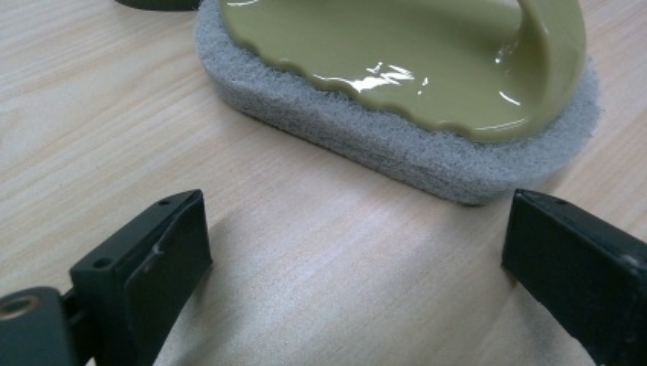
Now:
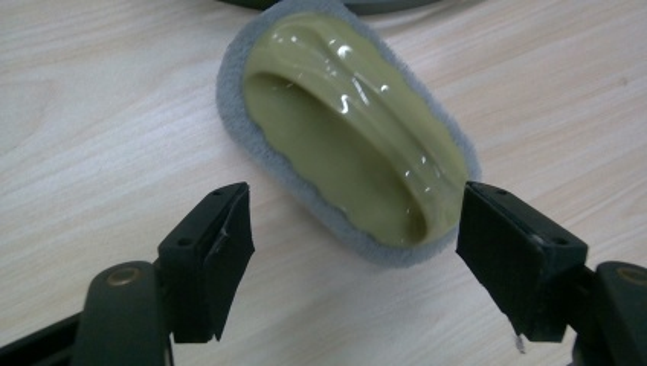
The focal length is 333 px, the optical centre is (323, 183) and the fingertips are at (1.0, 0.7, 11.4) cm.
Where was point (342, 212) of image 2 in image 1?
[403, 111]
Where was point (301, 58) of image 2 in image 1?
out of view
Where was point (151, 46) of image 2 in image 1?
[131, 56]
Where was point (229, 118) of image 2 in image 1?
[214, 55]
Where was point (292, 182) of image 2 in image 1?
[311, 96]
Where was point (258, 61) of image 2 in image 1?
out of view
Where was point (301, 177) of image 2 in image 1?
[320, 86]
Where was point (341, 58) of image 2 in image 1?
out of view
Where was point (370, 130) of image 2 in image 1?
out of view
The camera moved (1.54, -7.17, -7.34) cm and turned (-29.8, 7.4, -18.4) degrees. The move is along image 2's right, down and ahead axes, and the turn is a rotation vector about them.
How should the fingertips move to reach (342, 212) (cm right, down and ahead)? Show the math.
Same point in image 1: (403, 111)
Lens distortion: small
Corrected for the turn = (403, 111) rotated by (29.8, -7.4, 18.4) degrees = (429, -72)
Disparity in y = -72 - 212 = -284 px
Pixels from centre = -72 - 183 = -255 px
Depth = (focal length × move down - pixels from centre × move ahead) / disparity = (333 × (-7.17) - (-255) × (-7.34)) / (-284) = (-2387.61 - 1871.7) / (-284) = -4259.31 / (-284) = 15.0 cm
Right of the camera = (x - centre x) × depth / focal length = (342 - 323) × 15.0 / 333 = 0.9 cm
Down from the camera = (y - centre y) × depth / focal length = (212 - 183) × 15.0 / 333 = 1.3 cm
From the fingertips = (right, down, depth) - fingertips = (0.9, 1.3, 15.0) - (1.0, 0.7, 11.4) = (-0.1, 0.6, 3.6) cm
Would the fingertips close on that exact spot? no
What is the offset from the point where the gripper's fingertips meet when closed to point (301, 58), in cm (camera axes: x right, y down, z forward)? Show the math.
Same point in image 1: out of view, so can't triangulate
Estimated depth ≈ 12.0 cm
Right of the camera = (x - centre x) × depth / focal length = (301 - 323) × 12.0 / 333 = -0.8 cm
Down from the camera = (y - centre y) × depth / focal length = (58 - 183) × 12.0 / 333 = -4.5 cm
From the fingertips = (right, down, depth) - fingertips = (-0.8, -4.5, 12.0) - (1.0, 0.7, 11.4) = (-1.8, -5.2, 0.6) cm
Would the fingertips close on that exact spot? no
